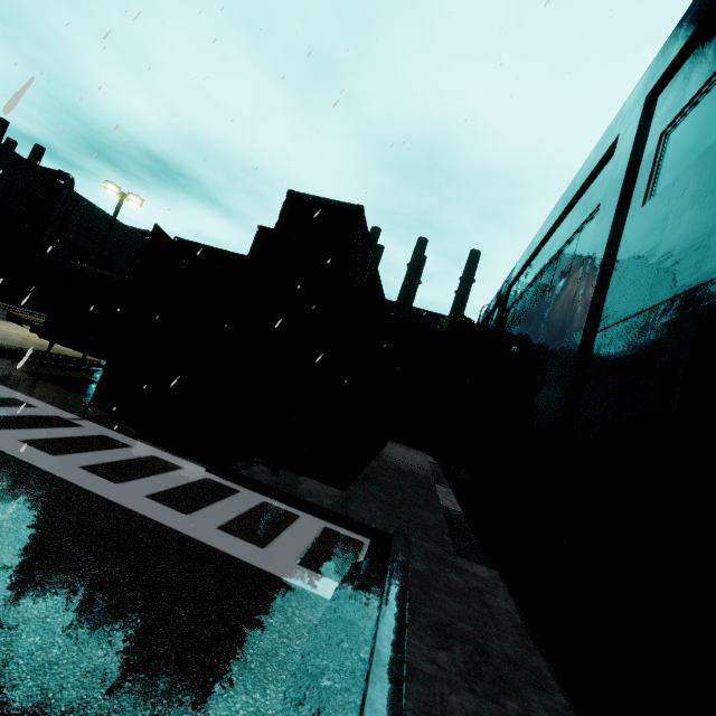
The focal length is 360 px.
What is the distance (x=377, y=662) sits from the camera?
3.51 metres

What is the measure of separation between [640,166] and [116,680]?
34.5ft

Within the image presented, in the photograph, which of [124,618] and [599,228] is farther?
[599,228]

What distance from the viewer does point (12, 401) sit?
28.2 feet

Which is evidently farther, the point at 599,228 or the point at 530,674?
the point at 599,228

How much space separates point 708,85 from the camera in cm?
551

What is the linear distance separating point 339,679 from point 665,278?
6.29 m

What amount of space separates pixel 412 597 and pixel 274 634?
2.07 m

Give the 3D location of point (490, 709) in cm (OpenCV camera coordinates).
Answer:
(127, 336, 342)

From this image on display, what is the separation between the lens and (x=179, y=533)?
5223 mm

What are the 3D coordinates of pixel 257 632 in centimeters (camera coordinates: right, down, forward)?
(-106, 291, 379)

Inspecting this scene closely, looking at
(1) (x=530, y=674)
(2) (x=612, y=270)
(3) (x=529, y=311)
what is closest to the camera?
(1) (x=530, y=674)

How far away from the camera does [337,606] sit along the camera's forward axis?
182 inches

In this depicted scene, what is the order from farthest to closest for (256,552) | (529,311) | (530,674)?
1. (529,311)
2. (256,552)
3. (530,674)

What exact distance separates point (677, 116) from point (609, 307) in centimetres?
338

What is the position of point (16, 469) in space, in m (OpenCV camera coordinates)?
(-5.25, 1.71, 5.50)

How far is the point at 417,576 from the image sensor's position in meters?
5.74

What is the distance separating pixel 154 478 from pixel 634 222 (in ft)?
33.1

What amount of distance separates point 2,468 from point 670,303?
9.76m

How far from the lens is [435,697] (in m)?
3.35

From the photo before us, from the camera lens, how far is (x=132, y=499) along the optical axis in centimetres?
575

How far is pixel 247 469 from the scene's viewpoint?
27.8 ft

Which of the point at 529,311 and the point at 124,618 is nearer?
the point at 124,618
